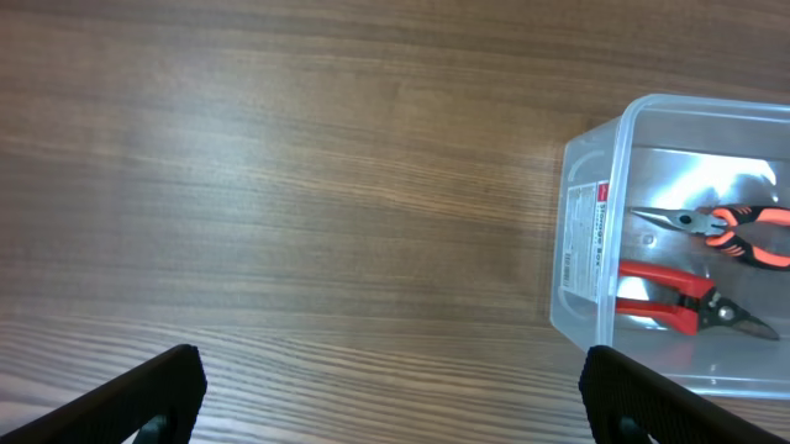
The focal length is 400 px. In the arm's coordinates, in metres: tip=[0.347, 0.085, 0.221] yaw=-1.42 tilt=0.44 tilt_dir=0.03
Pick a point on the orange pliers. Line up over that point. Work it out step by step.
Orange pliers: at (714, 223)
Spot straight below the gripper: (379, 257)
Gap right in the picture ≈ 0.289 m
Gap up in the picture ≈ 0.029 m
Picture right, in the arm's axes = (cos(yaw), sin(yaw)) = (cos(-1.42), sin(-1.42)) = (0.150, -0.989)
Picture up, in the arm's axes = (-sin(yaw), cos(yaw)) = (0.989, 0.150)
Move = gap right × picture right + gap up × picture up = 0.289 × (0.150, -0.989) + 0.029 × (0.989, 0.150) = (0.072, -0.281) m
Target = tip + move = (0.347, 0.085) + (0.072, -0.281) = (0.419, -0.196) m
Distance to move = √(0.072² + (-0.281)²) = 0.290 m
Lined up before the move (within 0.02 m)? 0.290 ≥ 0.02, so no
